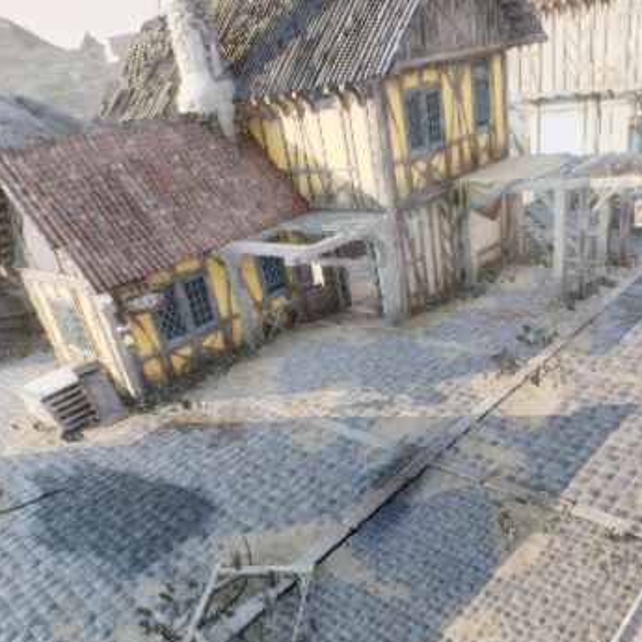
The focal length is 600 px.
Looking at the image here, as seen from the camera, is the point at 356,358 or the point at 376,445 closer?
the point at 376,445

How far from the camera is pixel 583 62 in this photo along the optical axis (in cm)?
2234

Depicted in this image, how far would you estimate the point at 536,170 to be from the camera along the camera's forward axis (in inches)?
622

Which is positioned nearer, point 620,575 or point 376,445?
point 620,575

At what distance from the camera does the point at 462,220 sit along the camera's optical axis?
55.1 feet

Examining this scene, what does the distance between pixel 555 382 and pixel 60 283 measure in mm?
11273

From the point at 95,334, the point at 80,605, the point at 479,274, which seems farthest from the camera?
the point at 479,274

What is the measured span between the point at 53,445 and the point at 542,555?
10.7m

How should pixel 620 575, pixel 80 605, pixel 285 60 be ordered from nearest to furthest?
pixel 620 575, pixel 80 605, pixel 285 60

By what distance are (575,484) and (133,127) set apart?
13.2 meters

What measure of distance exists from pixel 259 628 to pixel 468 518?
139 inches

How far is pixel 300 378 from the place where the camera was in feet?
46.5

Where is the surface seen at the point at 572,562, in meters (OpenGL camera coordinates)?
(3.36, -3.23, -7.36)

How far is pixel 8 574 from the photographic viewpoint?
9.40 meters

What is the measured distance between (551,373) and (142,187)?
1029 cm

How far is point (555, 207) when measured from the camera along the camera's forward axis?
15.1 m

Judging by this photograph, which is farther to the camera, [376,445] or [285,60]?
[285,60]

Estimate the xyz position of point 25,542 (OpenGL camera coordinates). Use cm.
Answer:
(-512, -388, -1012)

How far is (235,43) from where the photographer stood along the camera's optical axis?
18.3 metres

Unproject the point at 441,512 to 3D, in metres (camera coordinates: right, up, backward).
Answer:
(1.89, -2.99, -8.80)

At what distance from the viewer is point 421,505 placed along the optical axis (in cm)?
906

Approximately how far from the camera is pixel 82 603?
8.41 meters

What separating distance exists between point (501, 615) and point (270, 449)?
226 inches
